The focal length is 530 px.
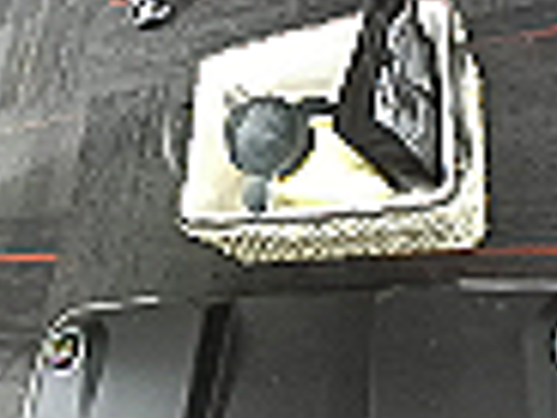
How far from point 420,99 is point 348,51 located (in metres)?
0.161

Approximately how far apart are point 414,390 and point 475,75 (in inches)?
18.99

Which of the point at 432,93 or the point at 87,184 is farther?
the point at 87,184

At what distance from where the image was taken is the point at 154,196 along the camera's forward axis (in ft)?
3.340

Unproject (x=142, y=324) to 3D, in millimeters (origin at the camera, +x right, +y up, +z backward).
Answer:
(-153, -130, -596)

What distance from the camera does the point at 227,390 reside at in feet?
1.799

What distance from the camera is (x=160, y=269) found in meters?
0.956

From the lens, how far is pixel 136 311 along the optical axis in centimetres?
61.0

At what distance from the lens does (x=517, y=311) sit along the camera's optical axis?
17.64 inches

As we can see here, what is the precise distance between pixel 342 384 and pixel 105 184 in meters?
0.754

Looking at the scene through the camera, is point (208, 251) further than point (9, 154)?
No

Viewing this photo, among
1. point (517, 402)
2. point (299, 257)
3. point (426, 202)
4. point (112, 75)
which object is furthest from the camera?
point (112, 75)

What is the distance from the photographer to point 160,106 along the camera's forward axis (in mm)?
1089

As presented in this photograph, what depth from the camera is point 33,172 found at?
1209 mm

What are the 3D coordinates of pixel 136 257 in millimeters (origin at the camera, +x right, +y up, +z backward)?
(-264, -91, -991)

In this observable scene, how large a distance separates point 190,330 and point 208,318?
0.023m

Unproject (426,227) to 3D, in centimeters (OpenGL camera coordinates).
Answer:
(18.2, -2.3, -64.4)

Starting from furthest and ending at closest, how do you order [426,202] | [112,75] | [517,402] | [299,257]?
1. [112,75]
2. [299,257]
3. [426,202]
4. [517,402]

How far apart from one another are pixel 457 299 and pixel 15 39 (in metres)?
1.375

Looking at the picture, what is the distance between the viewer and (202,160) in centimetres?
78.4

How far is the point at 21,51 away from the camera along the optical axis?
4.561 feet

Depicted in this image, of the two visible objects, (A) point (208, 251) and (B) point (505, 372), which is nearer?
(B) point (505, 372)

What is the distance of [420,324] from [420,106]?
28.8 centimetres
